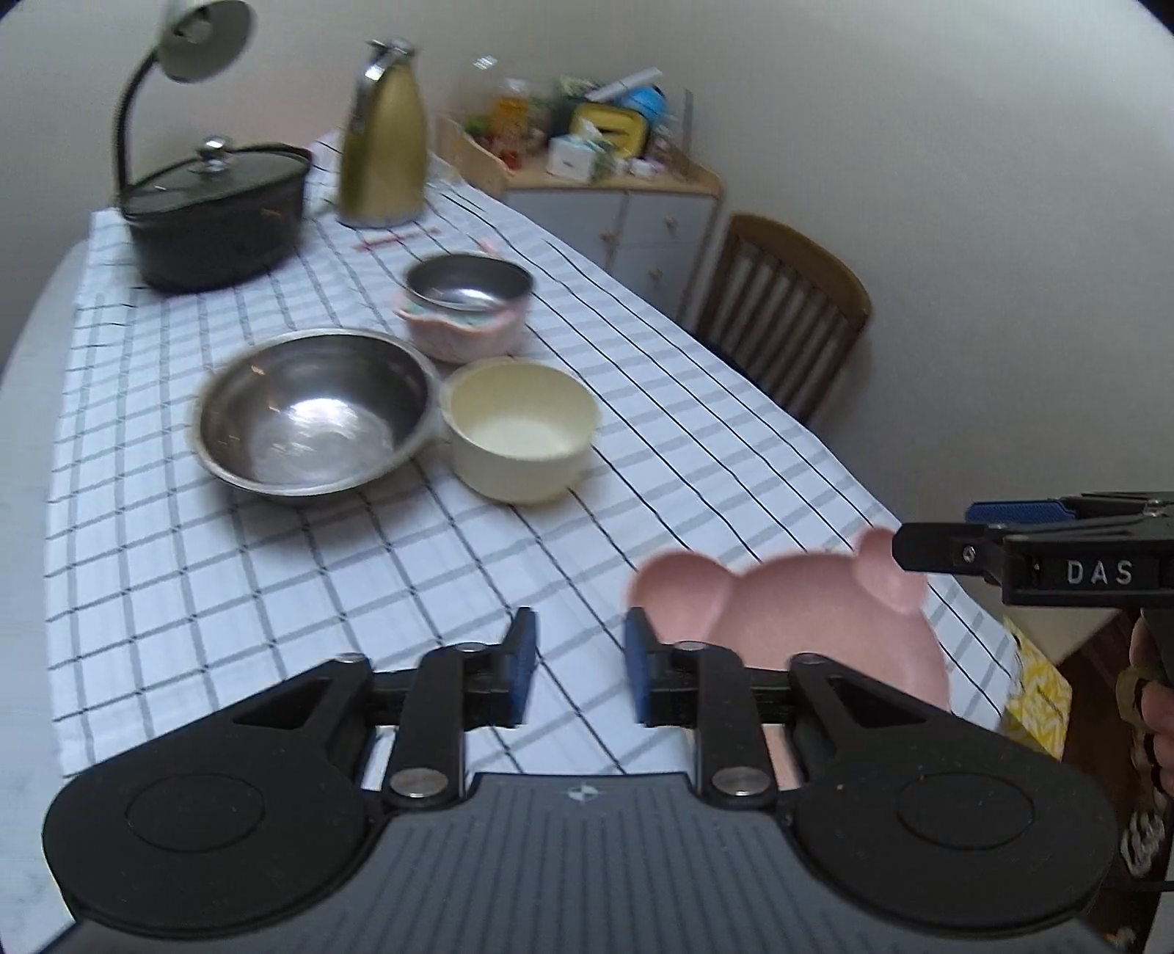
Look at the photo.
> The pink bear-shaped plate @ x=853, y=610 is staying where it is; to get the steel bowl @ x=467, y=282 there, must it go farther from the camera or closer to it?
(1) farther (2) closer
2
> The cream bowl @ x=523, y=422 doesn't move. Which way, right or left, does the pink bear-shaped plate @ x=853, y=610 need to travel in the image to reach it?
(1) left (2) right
1
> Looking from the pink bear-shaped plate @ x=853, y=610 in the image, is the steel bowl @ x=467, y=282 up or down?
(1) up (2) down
1
